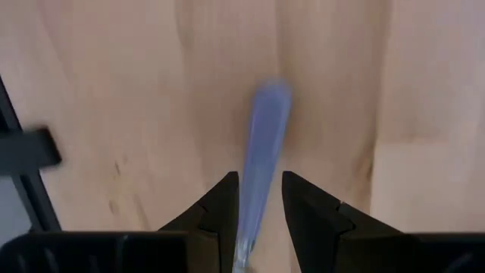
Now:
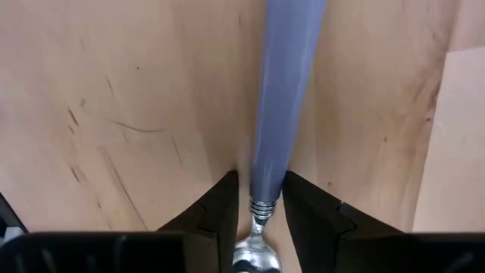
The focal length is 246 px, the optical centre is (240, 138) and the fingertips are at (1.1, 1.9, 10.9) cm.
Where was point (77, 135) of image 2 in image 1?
[121, 181]
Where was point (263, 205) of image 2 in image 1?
[246, 240]
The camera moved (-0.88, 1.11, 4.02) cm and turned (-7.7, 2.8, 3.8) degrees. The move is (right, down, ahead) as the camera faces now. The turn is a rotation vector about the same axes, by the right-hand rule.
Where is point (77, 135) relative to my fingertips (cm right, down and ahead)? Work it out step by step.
In image 1: (121, 181)
Lens distortion: small
Corrected for the turn = (121, 181) rotated by (7.7, -2.8, -3.8) degrees = (110, 156)
Shift in x = 110 - 77 = 33 px
Pixels from centre = 110 - 240 = -130 px
Depth = (focal length * move right - pixels from centre * move ahead) / shift = (246 * (-0.88) - (-130) * 4.02) / 33 = (-216.48 - (-522.6)) / 33 = 306.12 / 33 = 9.3 cm
Right of the camera = (x - centre x) * depth / focal length = (77 - 240) * 9.3 / 246 = -6.2 cm
Down from the camera = (y - centre y) * depth / focal length = (135 - 138) * 9.3 / 246 = -0.1 cm
From the fingertips = (right, down, depth) - fingertips = (-6.2, -0.1, 9.3) - (1.1, 1.9, 10.9) = (-7.3, -2.0, -1.6) cm
Would closing now pinch that exact spot? no
